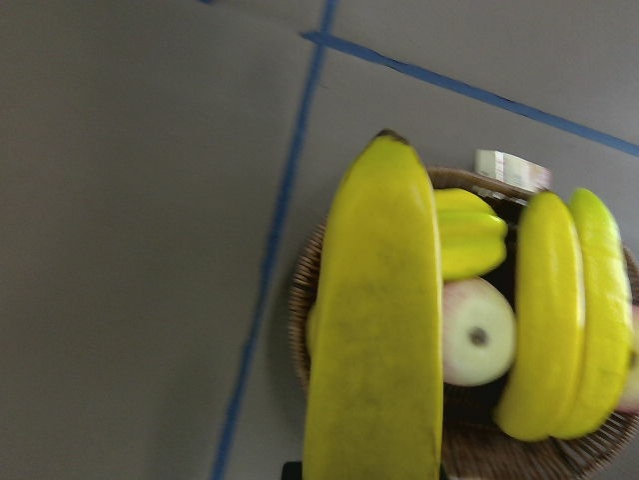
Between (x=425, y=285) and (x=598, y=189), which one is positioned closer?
(x=425, y=285)

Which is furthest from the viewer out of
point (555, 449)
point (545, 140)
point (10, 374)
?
point (545, 140)

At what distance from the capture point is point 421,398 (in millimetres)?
121

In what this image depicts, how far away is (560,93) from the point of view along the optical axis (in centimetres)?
42.2

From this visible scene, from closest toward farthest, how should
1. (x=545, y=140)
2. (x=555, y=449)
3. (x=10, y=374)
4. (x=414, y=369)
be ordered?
(x=414, y=369) < (x=10, y=374) < (x=555, y=449) < (x=545, y=140)

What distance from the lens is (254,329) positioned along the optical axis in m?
0.365

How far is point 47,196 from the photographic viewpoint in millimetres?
337

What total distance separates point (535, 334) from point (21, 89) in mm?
400

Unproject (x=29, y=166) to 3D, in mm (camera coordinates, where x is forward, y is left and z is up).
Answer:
(334, 211, 52)

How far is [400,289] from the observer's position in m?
0.122

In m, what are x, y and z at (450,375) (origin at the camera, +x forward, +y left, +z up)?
(0.318, -0.090, -0.094)

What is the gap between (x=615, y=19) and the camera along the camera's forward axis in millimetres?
435

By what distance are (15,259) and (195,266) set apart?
12.6 centimetres

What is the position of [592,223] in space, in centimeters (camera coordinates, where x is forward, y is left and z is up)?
(33.2, -19.6, 1.1)

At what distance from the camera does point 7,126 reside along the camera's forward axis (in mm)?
332

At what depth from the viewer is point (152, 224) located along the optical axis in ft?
1.153

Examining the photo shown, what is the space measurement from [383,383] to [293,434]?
0.278 meters

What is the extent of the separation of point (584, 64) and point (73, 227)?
46.3 centimetres

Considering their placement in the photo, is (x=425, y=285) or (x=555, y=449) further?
(x=555, y=449)

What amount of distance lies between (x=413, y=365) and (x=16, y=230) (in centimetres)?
32.5

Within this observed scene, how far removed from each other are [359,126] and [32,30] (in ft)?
0.836

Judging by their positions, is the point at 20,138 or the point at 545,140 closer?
the point at 20,138

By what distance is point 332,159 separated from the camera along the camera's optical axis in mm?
379
